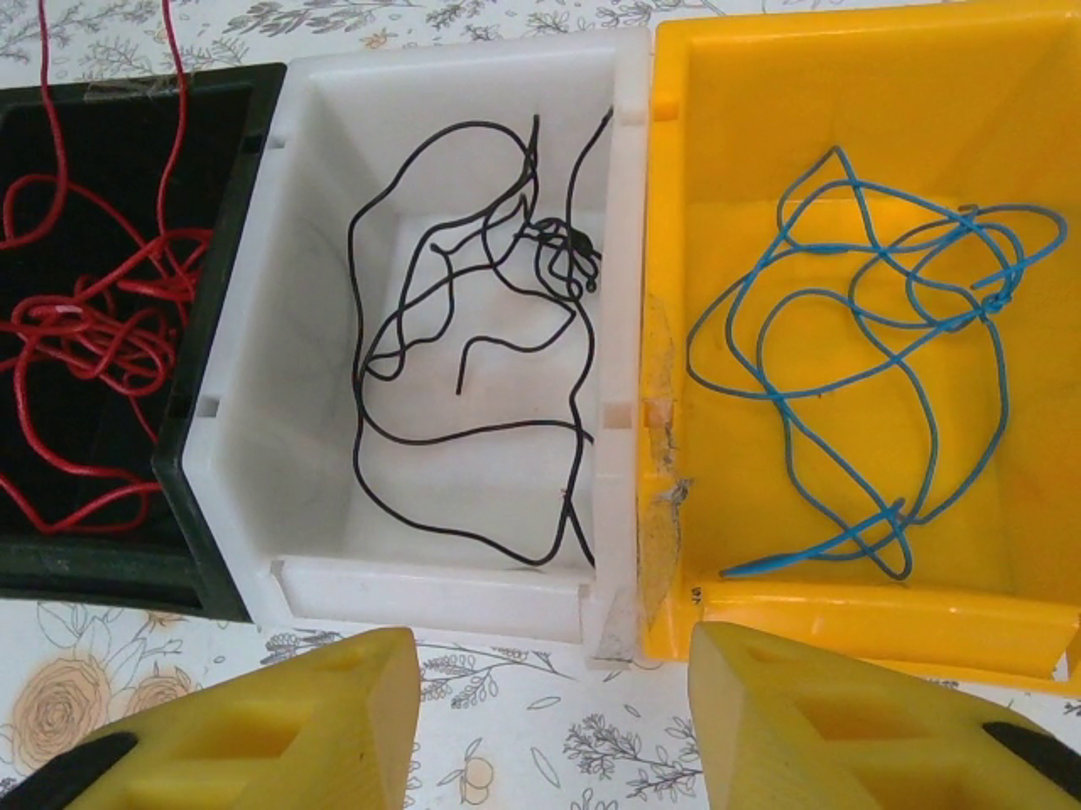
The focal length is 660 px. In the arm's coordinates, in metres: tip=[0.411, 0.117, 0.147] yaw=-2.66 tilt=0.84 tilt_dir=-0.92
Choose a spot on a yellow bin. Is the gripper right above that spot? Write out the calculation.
Yellow bin: pixel (951, 102)
Going straight down, the gripper lands at: (617, 661)
Error right in the picture: about 0.113 m
Error up in the picture: about 0.154 m
Picture right, in the arm's axes = (cos(yaw), sin(yaw)) = (cos(-2.66), sin(-2.66)) = (-0.886, -0.463)
Picture up, in the arm's axes = (-sin(yaw), cos(yaw)) = (0.463, -0.886)
Move = error right * picture right + error up * picture up = 0.113 * (-0.886, -0.463) + 0.154 * (0.463, -0.886) = (-0.029, -0.189) m
Goal = tip + move = (0.411, 0.117) + (-0.029, -0.189) = (0.382, -0.072) m
Length of the move = sqrt((-0.029)^2 + (-0.189)^2) = 0.191 m
Lined up (within 0.02 m)? 0.191 >= 0.02, so no
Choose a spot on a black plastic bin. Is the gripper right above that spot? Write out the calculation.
Black plastic bin: pixel (162, 566)
Going straight down, the gripper lands at: (617, 661)
Error right in the picture: about -0.139 m
Error up in the picture: about 0.030 m
Picture right, in the arm's axes = (cos(yaw), sin(yaw)) = (cos(-2.66), sin(-2.66)) = (-0.886, -0.463)
Picture up, in the arm's axes = (-sin(yaw), cos(yaw)) = (0.463, -0.886)
Move = error right * picture right + error up * picture up = -0.139 * (-0.886, -0.463) + 0.030 * (0.463, -0.886) = (0.137, 0.038) m
Goal = tip + move = (0.411, 0.117) + (0.137, 0.038) = (0.548, 0.155) m
Length of the move = sqrt(0.137^2 + 0.038^2) = 0.142 m
Lined up (within 0.02 m)? 0.142 >= 0.02, so no
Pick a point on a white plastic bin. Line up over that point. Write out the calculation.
White plastic bin: pixel (309, 557)
Going straight down, the gripper lands at: (617, 661)
Error right in the picture: about -0.088 m
Error up in the picture: about 0.030 m
Picture right, in the arm's axes = (cos(yaw), sin(yaw)) = (cos(-2.66), sin(-2.66)) = (-0.886, -0.463)
Picture up, in the arm's axes = (-sin(yaw), cos(yaw)) = (0.463, -0.886)
Move = error right * picture right + error up * picture up = -0.088 * (-0.886, -0.463) + 0.030 * (0.463, -0.886) = (0.092, 0.014) m
Goal = tip + move = (0.411, 0.117) + (0.092, 0.014) = (0.503, 0.131) m
Length of the move = sqrt(0.092^2 + 0.014^2) = 0.093 m
Lined up before the move (within 0.02 m)? 0.093 >= 0.02, so no
